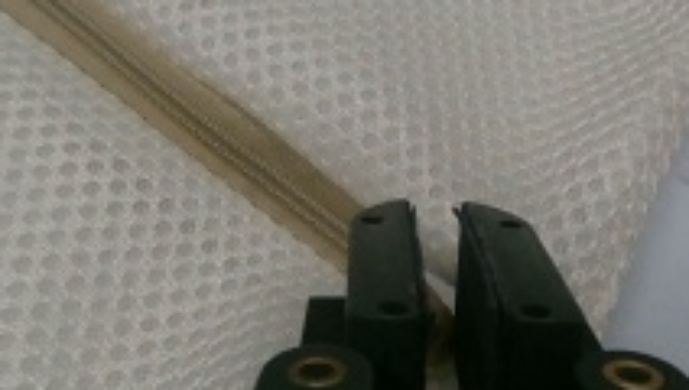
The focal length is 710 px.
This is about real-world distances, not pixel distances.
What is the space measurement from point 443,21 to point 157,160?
0.206 ft

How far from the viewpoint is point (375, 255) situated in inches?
3.51

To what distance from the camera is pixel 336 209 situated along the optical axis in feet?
0.374

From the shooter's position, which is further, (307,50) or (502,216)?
(307,50)

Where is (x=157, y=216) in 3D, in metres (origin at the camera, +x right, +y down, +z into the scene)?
(-0.030, 0.004, 0.115)

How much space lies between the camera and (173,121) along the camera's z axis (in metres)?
0.128

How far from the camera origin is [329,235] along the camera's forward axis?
112mm

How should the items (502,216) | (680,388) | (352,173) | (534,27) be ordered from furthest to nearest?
(534,27) > (352,173) > (502,216) > (680,388)

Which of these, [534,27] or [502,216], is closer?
[502,216]

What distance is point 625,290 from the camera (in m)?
0.112

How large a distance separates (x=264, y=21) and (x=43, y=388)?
0.072 m

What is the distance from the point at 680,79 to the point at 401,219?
0.065m

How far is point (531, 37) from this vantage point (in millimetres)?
142

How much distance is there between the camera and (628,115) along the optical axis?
0.122m

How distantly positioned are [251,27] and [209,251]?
0.043m

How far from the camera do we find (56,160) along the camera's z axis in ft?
0.393

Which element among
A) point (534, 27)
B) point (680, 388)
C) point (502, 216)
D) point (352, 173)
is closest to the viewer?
point (680, 388)

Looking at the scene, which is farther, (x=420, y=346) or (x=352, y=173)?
(x=352, y=173)

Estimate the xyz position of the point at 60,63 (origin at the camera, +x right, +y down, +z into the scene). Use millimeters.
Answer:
(-54, -25, 139)

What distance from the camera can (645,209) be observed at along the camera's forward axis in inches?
4.61

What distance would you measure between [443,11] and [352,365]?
95 millimetres

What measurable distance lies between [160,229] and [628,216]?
74 millimetres

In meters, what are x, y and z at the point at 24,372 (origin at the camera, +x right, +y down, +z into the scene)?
(-0.045, 0.025, 0.100)
